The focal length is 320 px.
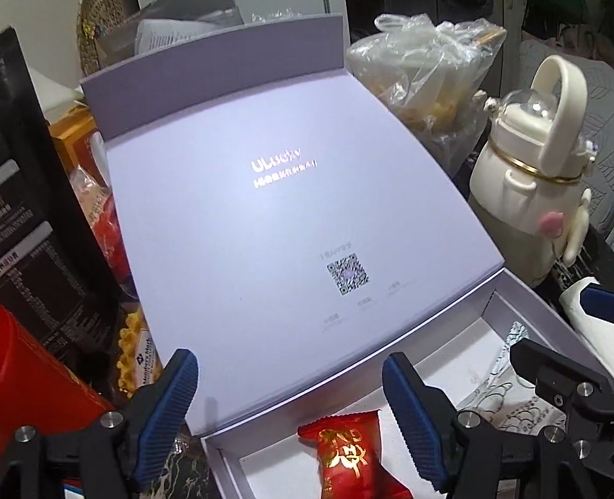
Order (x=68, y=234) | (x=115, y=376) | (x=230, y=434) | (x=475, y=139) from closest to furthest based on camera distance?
1. (x=230, y=434)
2. (x=68, y=234)
3. (x=115, y=376)
4. (x=475, y=139)

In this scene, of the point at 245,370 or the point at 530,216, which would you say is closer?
the point at 245,370

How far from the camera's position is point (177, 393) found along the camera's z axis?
89 mm

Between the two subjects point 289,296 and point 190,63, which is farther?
point 190,63

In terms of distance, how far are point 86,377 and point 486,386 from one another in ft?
0.947

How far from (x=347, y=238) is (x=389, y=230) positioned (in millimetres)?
28

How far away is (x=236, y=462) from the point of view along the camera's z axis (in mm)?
159

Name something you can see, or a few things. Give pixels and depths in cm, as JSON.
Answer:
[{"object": "white box", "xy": [236, 481], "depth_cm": 13.8}, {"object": "red candy packet", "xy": [354, 471], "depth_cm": 13.6}, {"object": "pale patterned packet", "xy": [503, 387], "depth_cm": 14.1}]

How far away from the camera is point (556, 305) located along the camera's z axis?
0.758 feet

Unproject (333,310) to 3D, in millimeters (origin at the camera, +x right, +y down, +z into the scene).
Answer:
(14, 33, 170)

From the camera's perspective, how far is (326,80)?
256mm

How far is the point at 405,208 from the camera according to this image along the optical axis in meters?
0.204

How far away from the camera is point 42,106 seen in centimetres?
24.5

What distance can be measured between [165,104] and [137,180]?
0.232 feet

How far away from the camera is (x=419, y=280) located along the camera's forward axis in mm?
184

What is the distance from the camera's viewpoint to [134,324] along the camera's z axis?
7.79 inches

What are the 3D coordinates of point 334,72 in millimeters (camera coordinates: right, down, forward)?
(27, -162, 263)

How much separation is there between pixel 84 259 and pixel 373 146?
0.738 feet
